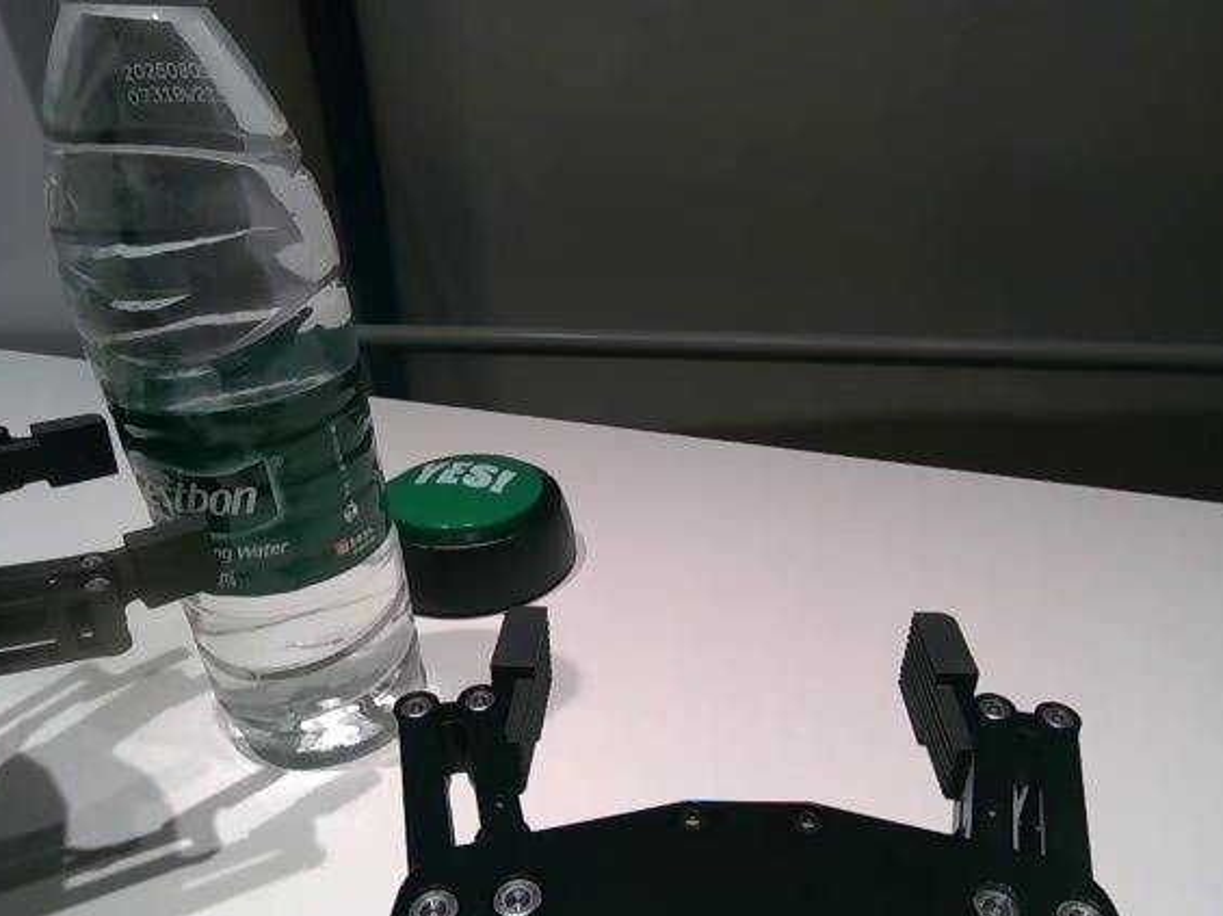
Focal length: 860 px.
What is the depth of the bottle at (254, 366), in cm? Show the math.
True size ≈ 6.2 cm
Edges: (110, 415), (356, 333)
Apparent size = √((356 − 110)² + (415 − 333)²) = 259 px
Depth = focal length × true size ÷ apparent size = 860 × 6.2 ÷ 259 = 20.6 cm
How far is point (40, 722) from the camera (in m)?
0.29
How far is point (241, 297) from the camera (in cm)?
19.8
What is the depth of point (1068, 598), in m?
0.34
